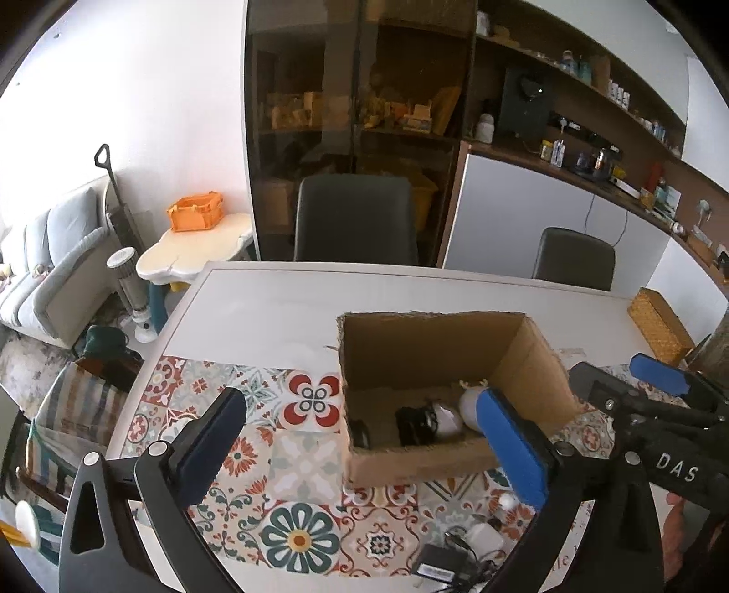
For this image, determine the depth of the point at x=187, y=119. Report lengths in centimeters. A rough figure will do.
104 cm.
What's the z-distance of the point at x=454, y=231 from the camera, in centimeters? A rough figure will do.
103 cm.
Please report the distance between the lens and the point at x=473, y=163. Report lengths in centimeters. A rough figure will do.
84 cm.
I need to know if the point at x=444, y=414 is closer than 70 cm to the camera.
Yes.
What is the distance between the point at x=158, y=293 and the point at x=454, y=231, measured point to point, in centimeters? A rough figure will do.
140 cm.
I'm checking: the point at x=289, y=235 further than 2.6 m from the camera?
No.
